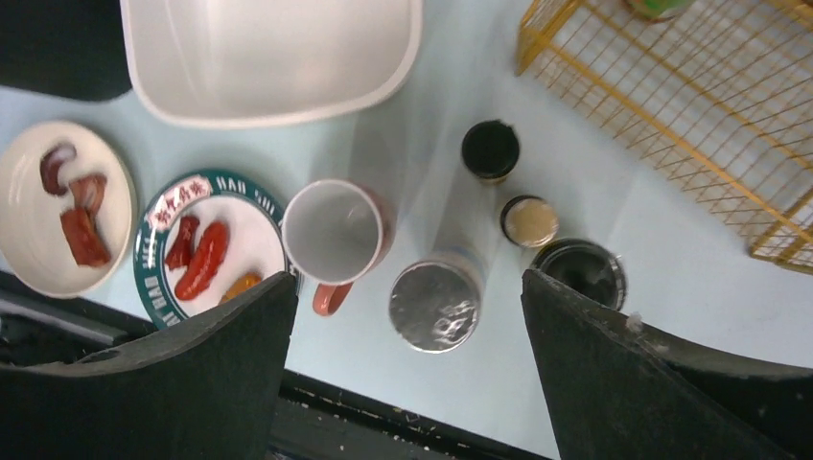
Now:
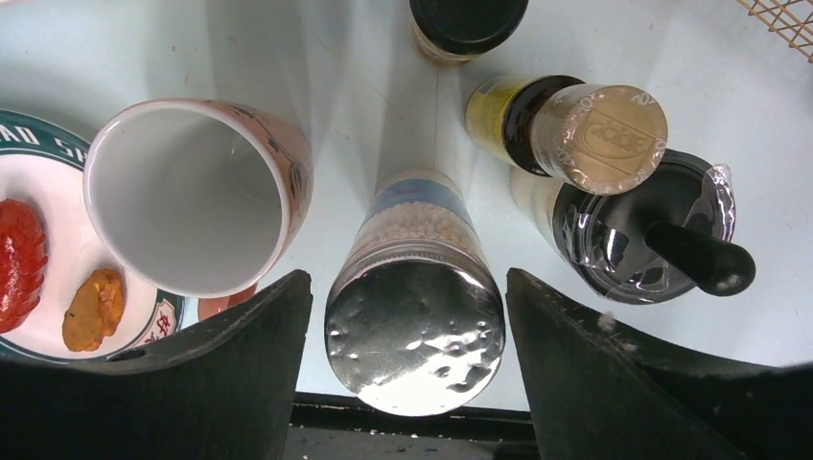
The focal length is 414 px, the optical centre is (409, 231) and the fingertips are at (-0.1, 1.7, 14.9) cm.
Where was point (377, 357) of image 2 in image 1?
[412, 313]
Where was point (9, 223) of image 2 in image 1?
[215, 234]
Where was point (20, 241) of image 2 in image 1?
[217, 245]
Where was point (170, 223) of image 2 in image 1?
[314, 243]
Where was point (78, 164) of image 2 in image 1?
[261, 207]
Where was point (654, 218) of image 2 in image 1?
[578, 277]
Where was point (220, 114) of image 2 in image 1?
[360, 190]
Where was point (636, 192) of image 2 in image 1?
[566, 259]
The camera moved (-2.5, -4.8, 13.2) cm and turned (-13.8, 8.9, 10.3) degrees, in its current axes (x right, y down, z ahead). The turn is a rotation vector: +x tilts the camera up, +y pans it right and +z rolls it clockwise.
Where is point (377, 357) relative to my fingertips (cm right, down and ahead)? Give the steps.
Same point in image 1: (412, 313)
Lens distortion: small
Without the rotation = (412, 313) rotated by (13.8, -8.9, -10.3) degrees = (353, 217)
Disparity in y = 217 − 357 = -140 px
Pixels from centre = 217 − 231 = -14 px
Depth = (focal length × move down − pixels from centre × move ahead) / disparity = (414 × (-4.8) − (-14) × 13.2) / (-140) = (-1987.2 − (-184.8)) / (-140) = -1802.4 / (-140) = 12.9 cm
Right of the camera = (x − centre x) × depth / focal length = (377 − 409) × 12.9 / 414 = -1.0 cm
Down from the camera = (y − centre y) × depth / focal length = (357 − 231) × 12.9 / 414 = 3.9 cm
From the fingertips = (right, down, depth) − fingertips = (-1.0, 3.9, 12.9) − (-0.1, 1.7, 14.9) = (-0.9, 2.2, -2.0) cm
Between the fingers? maybe
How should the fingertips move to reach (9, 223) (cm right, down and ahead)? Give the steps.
Same point in image 1: (215, 234)
Lens distortion: small
Without the rotation = (215, 234) rotated by (13.8, -8.9, -10.3) degrees = (120, 174)
Disparity in x = 120 − 9 = 111 px
Pixels from centre = 120 − 409 = -289 px
Depth = (focal length × move right − pixels from centre × move ahead) / disparity = (414 × (-2.5) − (-289) × 13.2) / 111 = (-1035 − (-3814.8)) / 111 = 2779.8 / 111 = 25.0 cm
Right of the camera ≈ -24.5 cm
Down from the camera ≈ -0.5 cm
From the fingertips = (right, down, depth) − fingertips = (-24.5, -0.5, 25.0) − (-0.1, 1.7, 14.9) = (-24.4, -2.2, 10.1) cm
Between the fingers? no
